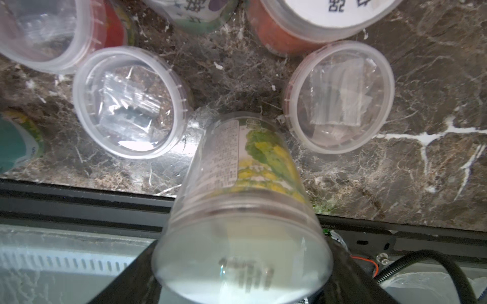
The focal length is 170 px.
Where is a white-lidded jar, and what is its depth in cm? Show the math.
Location: (132, 99)
Edges: (91, 137), (169, 66)
Span in the image = sqrt((169 - 91)^2 + (137 - 66)^2) = 105 px
Real span: about 7.0 cm
Distance from the camera = focal length * real span / span in the image = 170 * 7.0 / 105 = 11.3 cm
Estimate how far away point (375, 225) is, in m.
0.22
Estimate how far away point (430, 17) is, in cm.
15.4
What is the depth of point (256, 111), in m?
0.18
